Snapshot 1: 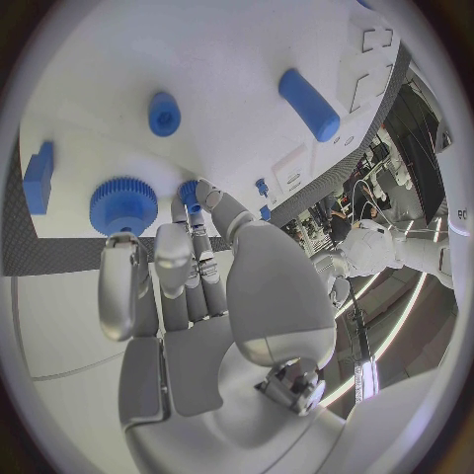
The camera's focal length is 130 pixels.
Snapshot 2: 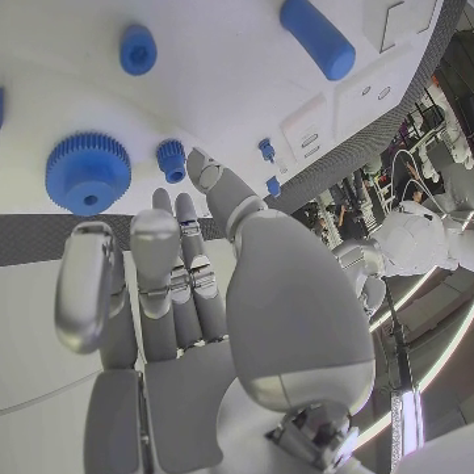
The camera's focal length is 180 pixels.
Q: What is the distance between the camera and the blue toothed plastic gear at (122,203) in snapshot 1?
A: around 81 millimeters
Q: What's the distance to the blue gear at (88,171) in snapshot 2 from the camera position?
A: around 84 millimeters
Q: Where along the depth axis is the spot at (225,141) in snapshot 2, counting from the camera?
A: around 156 millimeters
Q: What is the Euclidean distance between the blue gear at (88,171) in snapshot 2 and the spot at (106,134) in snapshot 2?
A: around 22 millimeters
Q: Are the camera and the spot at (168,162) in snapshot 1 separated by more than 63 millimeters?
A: yes
